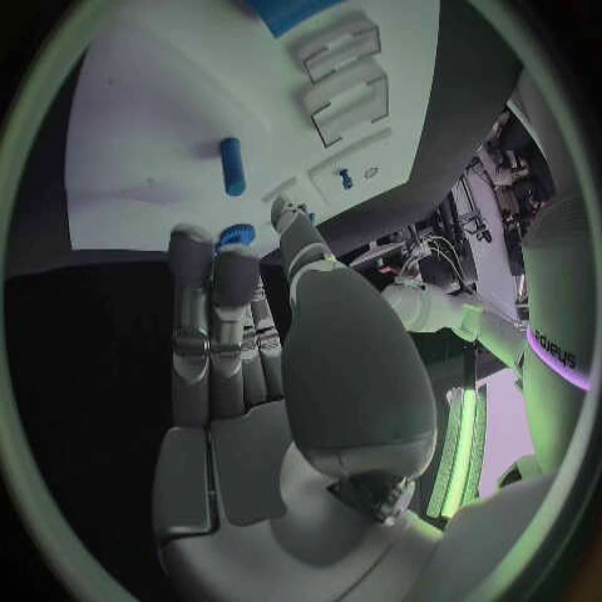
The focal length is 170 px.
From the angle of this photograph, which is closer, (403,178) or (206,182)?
(206,182)

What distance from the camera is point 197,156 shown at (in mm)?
108

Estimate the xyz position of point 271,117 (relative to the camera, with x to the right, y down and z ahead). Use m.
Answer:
(-0.021, -0.120, 0.106)

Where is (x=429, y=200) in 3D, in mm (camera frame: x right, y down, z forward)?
(391, -235, 373)

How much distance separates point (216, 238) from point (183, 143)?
0.535 ft

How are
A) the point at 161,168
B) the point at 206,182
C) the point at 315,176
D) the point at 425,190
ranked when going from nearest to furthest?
the point at 161,168 < the point at 206,182 < the point at 315,176 < the point at 425,190

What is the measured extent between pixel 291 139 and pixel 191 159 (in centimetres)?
9.4

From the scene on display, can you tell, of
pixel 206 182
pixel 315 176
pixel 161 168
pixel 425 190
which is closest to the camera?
pixel 161 168

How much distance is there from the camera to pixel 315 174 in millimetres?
193

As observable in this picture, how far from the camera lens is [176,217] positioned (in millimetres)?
162

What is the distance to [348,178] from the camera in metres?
0.19

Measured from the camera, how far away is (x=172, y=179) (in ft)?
0.38

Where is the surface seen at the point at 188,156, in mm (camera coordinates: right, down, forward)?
(-91, -96, 104)

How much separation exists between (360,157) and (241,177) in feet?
0.52

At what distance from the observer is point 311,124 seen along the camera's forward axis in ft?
0.41

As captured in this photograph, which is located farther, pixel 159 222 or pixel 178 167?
pixel 159 222

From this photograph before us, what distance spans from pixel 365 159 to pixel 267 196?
0.14 meters

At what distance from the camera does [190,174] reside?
12.1cm

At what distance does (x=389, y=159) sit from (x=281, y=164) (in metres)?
0.16

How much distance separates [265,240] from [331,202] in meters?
0.15

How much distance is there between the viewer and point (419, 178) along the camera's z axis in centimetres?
26.0

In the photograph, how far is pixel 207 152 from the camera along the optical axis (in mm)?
110

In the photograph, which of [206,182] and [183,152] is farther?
[206,182]
